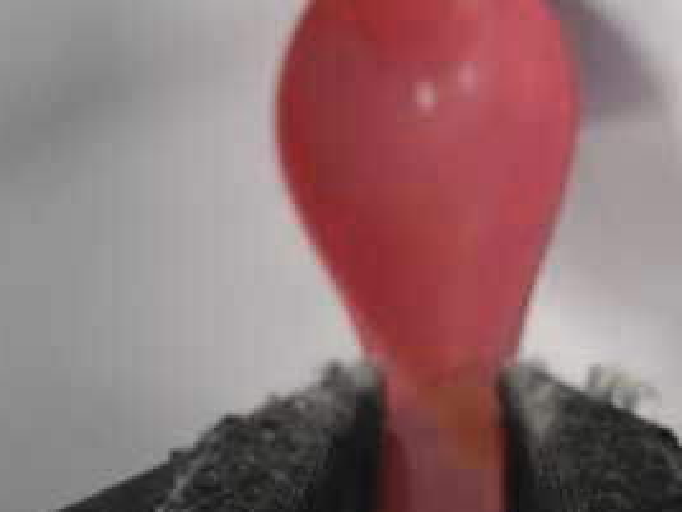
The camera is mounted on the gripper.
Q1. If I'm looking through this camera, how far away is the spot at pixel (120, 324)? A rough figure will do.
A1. 21 centimetres

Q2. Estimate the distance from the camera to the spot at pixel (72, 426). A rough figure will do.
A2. 20 centimetres

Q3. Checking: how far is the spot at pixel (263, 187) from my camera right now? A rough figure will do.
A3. 22 centimetres

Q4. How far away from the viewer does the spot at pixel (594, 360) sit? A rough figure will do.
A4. 21 centimetres

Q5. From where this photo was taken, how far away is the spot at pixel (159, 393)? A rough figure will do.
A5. 21 centimetres

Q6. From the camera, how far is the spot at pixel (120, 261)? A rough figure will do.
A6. 22 centimetres

